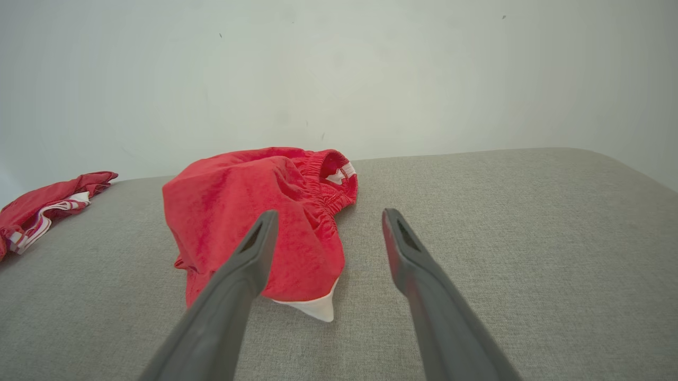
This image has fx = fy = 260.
point column 121, row 16 depth (from camera): 56 cm.
point column 126, row 55 depth from viewpoint: 61 cm.
Euclidean distance point column 121, row 16 to point column 364, row 76: 57 cm.
point column 364, row 76 distance to camera: 57 cm.
spatial distance point column 565, row 305 to point column 236, row 32: 71 cm.
